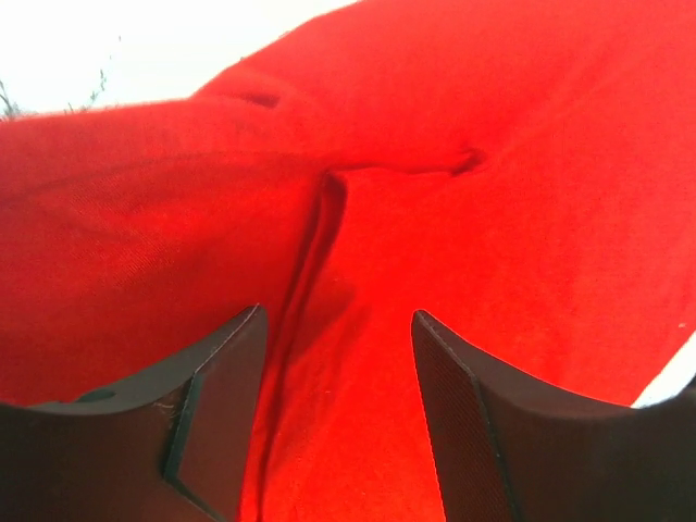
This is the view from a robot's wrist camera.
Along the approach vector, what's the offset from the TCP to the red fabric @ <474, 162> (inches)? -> 2.9in.
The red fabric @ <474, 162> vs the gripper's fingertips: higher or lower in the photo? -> Higher.
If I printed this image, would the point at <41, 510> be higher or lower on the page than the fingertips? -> Lower.
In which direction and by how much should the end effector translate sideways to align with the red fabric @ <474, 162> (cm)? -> 6.1cm to the right.
